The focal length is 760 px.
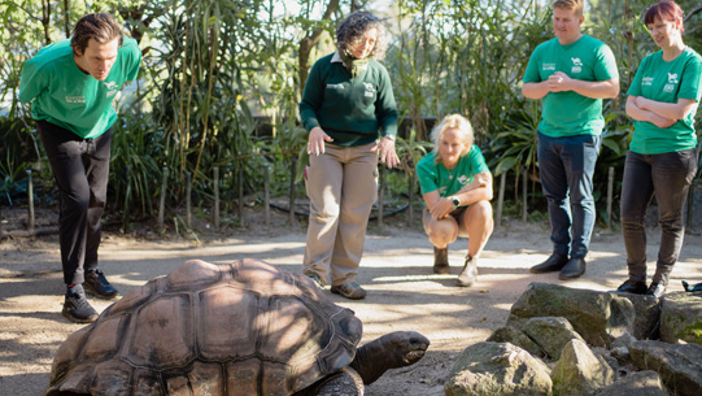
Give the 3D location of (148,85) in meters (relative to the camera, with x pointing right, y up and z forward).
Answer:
(-2.12, 1.18, 7.99)

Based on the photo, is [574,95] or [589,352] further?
[574,95]

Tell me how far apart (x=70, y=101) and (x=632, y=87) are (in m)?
3.41

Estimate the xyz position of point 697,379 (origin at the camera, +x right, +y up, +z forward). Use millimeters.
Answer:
(1490, -781, 3218)

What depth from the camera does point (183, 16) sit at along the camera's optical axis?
7.45 metres

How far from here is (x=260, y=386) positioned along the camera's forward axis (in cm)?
308

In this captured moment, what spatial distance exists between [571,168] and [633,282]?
95 cm

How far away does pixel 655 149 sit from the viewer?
457cm

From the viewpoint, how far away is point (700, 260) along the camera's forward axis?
622 centimetres

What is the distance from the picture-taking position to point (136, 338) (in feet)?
10.2

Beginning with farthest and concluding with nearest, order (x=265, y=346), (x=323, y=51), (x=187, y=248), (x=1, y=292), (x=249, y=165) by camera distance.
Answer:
(x=323, y=51) → (x=249, y=165) → (x=187, y=248) → (x=1, y=292) → (x=265, y=346)

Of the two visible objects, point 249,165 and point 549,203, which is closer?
point 549,203

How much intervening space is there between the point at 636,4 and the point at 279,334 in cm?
1146

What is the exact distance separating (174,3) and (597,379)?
5.61 m

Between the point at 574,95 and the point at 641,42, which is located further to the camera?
the point at 641,42

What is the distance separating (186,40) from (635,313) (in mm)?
4894

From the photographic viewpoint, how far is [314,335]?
128 inches

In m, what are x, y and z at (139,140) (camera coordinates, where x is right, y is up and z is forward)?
(-2.06, 0.55, 7.41)

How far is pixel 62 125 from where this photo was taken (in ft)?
14.9

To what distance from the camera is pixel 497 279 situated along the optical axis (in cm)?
572

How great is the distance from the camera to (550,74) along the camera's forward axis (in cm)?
545

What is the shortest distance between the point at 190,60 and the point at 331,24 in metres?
1.63

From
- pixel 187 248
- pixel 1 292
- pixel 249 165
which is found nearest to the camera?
pixel 1 292
